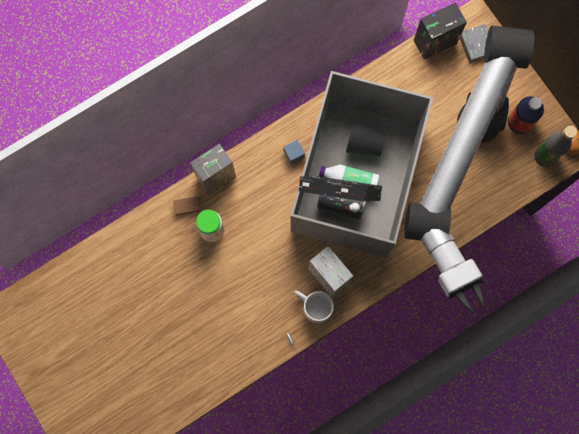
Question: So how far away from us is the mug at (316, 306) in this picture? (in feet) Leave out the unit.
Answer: 7.9

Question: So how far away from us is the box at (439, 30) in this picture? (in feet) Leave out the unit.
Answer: 7.9

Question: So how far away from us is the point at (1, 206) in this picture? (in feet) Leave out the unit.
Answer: 8.7

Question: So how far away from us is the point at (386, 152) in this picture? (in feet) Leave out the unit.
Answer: 8.2

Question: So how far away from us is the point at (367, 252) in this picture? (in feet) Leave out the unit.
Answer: 8.0

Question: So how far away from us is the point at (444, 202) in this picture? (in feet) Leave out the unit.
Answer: 7.2

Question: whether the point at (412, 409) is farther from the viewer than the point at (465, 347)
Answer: yep

